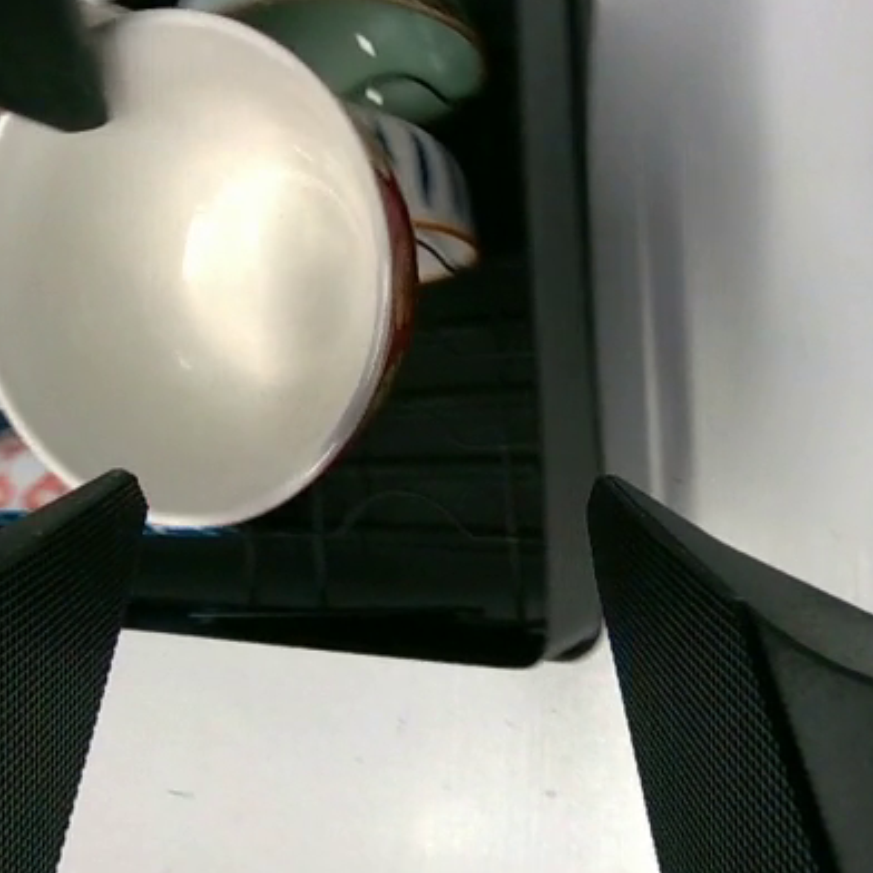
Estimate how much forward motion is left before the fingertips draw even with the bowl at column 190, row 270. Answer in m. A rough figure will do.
0.10 m more.
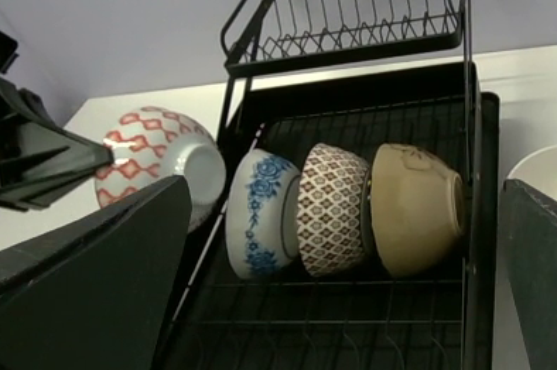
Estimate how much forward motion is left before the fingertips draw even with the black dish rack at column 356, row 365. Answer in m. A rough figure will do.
0.06 m more.
